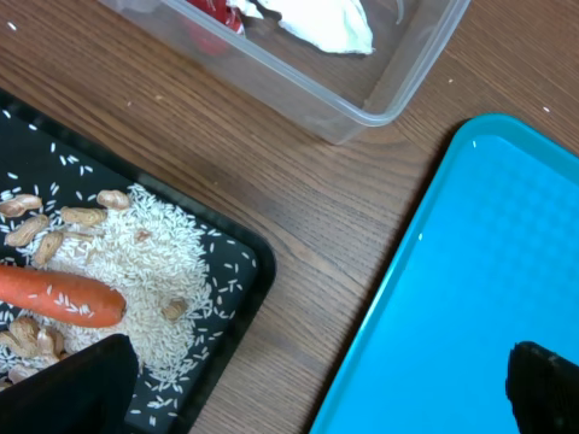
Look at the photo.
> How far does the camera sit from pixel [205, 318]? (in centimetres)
Around 29.2 centimetres.
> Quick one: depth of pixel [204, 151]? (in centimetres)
Around 30.8 centimetres.
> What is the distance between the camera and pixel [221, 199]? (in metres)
Around 0.307 metres.
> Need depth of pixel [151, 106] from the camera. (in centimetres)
Around 30.6 centimetres.
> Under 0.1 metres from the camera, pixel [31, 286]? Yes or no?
No.
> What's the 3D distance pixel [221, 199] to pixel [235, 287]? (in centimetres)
Around 6.8 centimetres.
